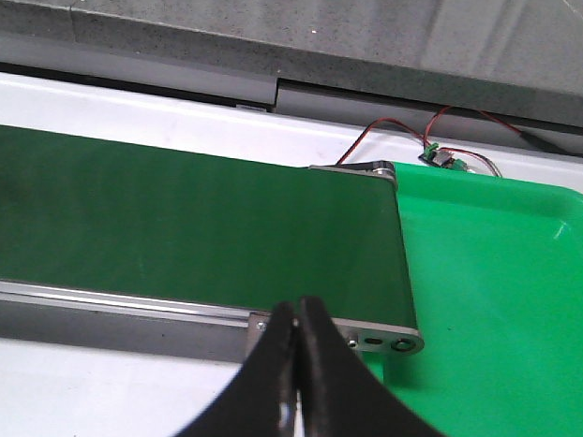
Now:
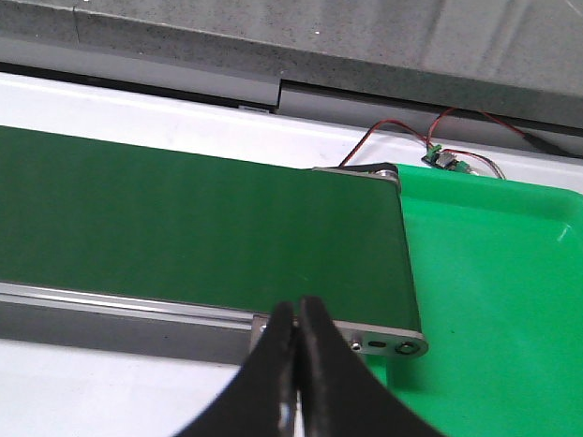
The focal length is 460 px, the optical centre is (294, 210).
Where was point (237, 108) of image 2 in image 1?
[234, 106]
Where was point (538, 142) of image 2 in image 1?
[535, 140]
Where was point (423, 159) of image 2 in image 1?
[420, 157]
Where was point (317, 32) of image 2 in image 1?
[314, 31]
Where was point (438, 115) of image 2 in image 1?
[435, 114]
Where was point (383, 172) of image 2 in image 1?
[380, 170]
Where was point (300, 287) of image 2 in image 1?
[297, 285]
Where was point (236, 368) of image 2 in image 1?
[235, 367]
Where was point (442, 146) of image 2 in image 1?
[439, 144]
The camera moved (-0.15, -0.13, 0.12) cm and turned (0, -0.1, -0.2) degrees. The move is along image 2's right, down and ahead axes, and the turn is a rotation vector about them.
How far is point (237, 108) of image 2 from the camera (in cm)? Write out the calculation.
Same point in image 1: (234, 106)
Lens distortion: small
With the camera's turn undone = (234, 106) rotated by (0, 0.1, 0.2) degrees = (235, 106)
Shift in x = 235 - 237 = -2 px, too small to triangulate
Depth ≈ 56.8 cm
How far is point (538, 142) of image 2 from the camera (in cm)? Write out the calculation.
Same point in image 1: (535, 140)
Lens distortion: small
With the camera's turn undone = (535, 140) rotated by (0, 0.1, 0.2) degrees = (536, 141)
Shift in x = 536 - 538 = -2 px, too small to triangulate
Depth ≈ 57.9 cm
